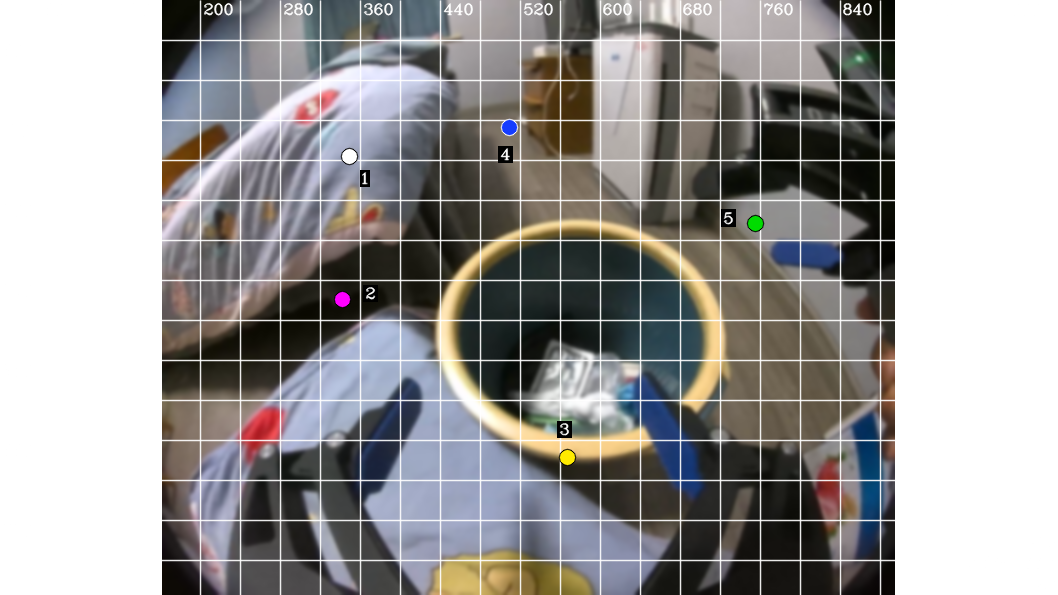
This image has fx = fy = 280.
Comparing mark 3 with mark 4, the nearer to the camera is mark 3.
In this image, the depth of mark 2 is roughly 41.7 cm.
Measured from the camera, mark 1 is 21.4 cm away.
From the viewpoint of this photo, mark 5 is 58.2 cm away.
